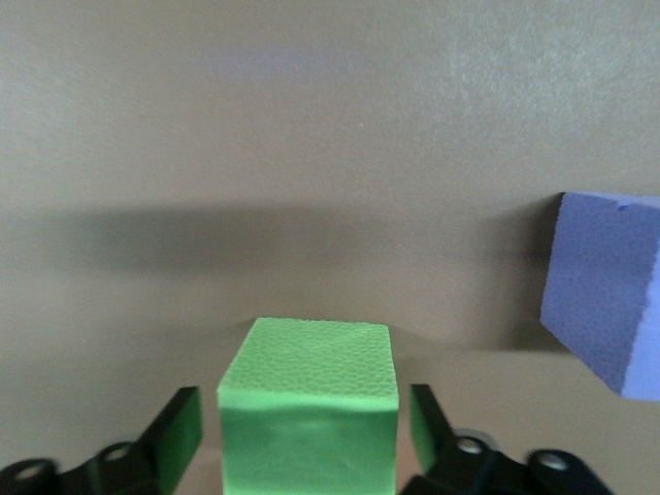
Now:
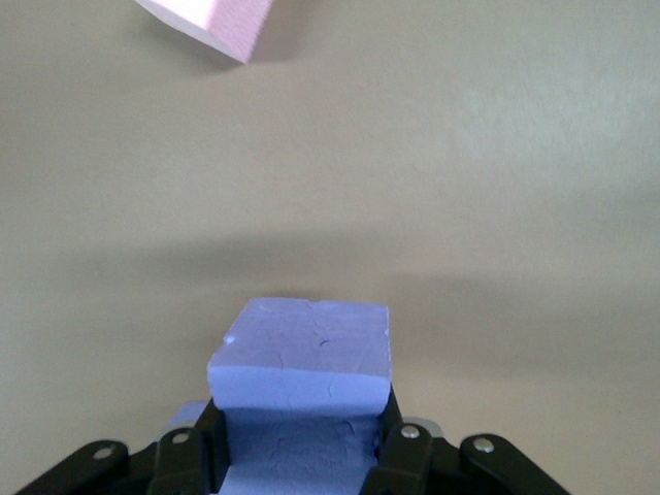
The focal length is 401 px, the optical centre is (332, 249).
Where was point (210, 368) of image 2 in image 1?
moved
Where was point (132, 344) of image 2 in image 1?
[143, 34]
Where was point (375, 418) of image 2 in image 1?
on the gripper
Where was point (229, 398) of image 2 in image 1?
moved
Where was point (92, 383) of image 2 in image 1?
[61, 114]
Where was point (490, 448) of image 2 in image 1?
on the gripper
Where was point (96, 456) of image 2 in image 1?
on the gripper
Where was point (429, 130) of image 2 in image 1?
out of view
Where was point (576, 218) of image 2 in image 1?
out of view
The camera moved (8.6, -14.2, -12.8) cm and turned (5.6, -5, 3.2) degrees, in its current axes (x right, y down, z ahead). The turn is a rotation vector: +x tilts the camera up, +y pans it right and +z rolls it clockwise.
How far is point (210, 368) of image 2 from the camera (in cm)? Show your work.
Match in image 1: it moved, so can't triangulate
Estimated depth ≈ 12.4 cm
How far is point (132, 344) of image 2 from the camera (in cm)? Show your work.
Match in image 1: (143, 34)
Lens distortion: small
With the camera's turn undone = (143, 34) rotated by (-5.6, 5, -3.2) degrees = (182, 98)
Disparity in y = 98 − 344 = -246 px
Pixels from centre = 98 − 249 = -151 px
Depth = (focal length × move down − pixels from centre × move ahead) / disparity = (401 × (-14.2) − (-151) × (-12.8)) / (-246) = (-5694.2 − 1932.8) / (-246) = -7627 / (-246) = 31.0 cm
